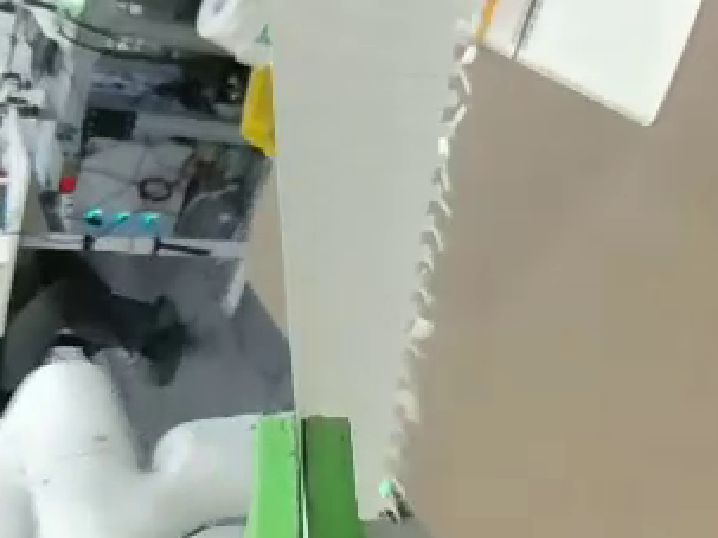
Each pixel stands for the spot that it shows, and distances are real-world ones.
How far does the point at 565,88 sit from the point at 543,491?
28.2cm

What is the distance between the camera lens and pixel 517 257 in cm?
61.3

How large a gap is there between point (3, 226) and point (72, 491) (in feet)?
5.821

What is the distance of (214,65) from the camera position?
2.626 meters

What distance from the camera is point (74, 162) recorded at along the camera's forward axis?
309.2cm

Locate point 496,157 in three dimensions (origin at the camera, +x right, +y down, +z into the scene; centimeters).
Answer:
(10.3, -8.3, 63.5)

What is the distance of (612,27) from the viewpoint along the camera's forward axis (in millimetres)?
540

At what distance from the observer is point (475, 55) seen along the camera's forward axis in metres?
0.657

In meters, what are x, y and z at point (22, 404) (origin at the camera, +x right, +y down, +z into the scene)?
(-0.342, 0.137, 0.823)

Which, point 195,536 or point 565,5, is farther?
point 195,536

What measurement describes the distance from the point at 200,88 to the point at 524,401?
7.374ft

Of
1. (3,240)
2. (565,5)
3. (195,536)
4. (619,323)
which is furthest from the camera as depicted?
(3,240)

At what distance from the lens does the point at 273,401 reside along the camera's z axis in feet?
9.063

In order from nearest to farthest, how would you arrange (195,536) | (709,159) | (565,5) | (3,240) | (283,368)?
(709,159), (565,5), (195,536), (3,240), (283,368)

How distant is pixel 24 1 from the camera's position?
2195 millimetres

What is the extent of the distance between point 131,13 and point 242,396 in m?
1.336

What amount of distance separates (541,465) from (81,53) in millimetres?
2017

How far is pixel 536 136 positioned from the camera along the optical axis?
601mm

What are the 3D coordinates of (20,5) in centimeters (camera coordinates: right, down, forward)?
(-95.1, -73.5, 220.9)

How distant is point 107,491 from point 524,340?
430mm

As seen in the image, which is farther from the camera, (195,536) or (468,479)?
(195,536)

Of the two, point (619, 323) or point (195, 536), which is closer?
point (619, 323)

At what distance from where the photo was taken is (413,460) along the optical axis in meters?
0.704
